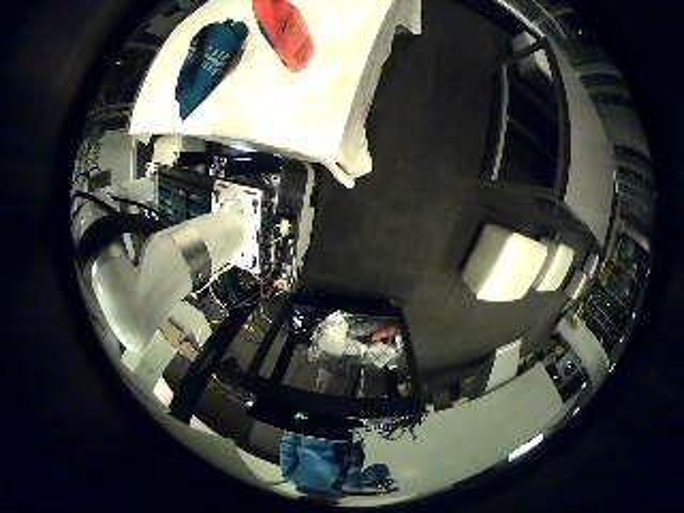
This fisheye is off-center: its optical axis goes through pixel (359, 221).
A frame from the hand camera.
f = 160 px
(1) How far away from the viewer does the white sheet at pixel (311, 101) sit? Report lengths in cm. Number only.
Solution: 29.1
(2) Given 20 cm, is the spot at (325, 152) nearer the camera than that? Reply YES or NO.
Solution: NO.
(3) Give me the depth of the spot at (467, 289). Report lengths in cm. Number only.
Solution: 123.7
(4) Compute the depth of the spot at (383, 231) in camera coordinates. Report lengths in cm. Number only.
Solution: 106.4
(5) how much further back is the spot at (445, 244) compared to the spot at (249, 221)
Report lengths in cm. Number only.
Solution: 83.2
(6) I'd like to know which is nearer the camera: the spot at (332, 122) or the spot at (362, 270).
Solution: spot at (332, 122)
